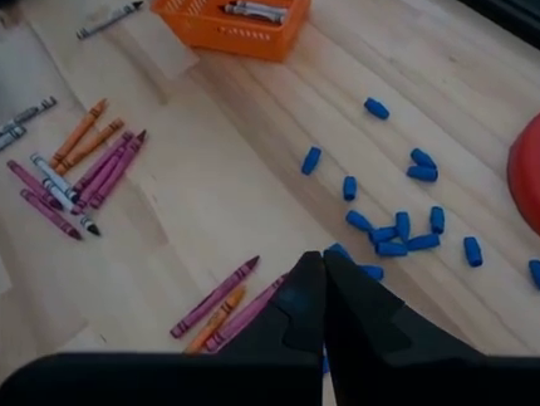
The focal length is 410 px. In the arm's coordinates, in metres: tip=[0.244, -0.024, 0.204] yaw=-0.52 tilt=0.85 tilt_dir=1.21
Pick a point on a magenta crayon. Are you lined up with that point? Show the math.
Magenta crayon: at (200, 311)
Where the gripper would land if lowered straight down: (346, 353)
Error right in the picture ≈ -0.113 m
Error up in the picture ≈ 0.033 m
Picture right, in the arm's axes = (cos(yaw), sin(yaw)) = (cos(-0.52), sin(-0.52)) = (0.868, -0.497)
Picture up, in the arm's axes = (-sin(yaw), cos(yaw)) = (0.497, 0.868)
Move = error right × picture right + error up × picture up = -0.113 × (0.868, -0.497) + 0.033 × (0.497, 0.868) = (-0.082, 0.085) m
New position = tip + move = (0.244, -0.024) + (-0.082, 0.085) = (0.162, 0.061) m
Distance to move = √((-0.082)² + 0.085²) = 0.118 m
Lined up (within 0.02 m)? 0.118 ≥ 0.02, so no
